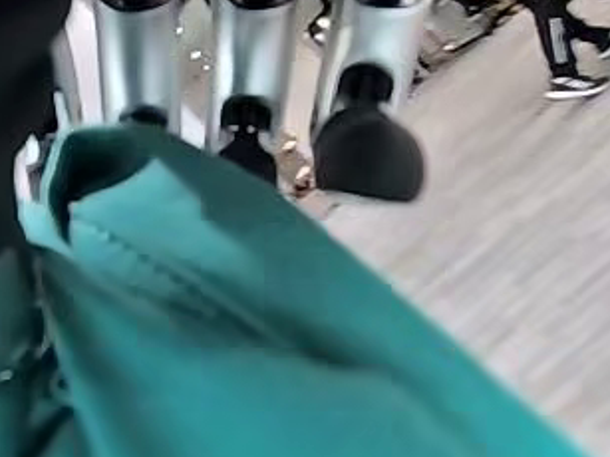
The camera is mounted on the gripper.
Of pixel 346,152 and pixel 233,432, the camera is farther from pixel 346,152.
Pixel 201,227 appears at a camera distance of 114 mm.
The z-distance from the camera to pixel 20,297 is 91 mm.
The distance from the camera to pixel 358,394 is 101 mm.
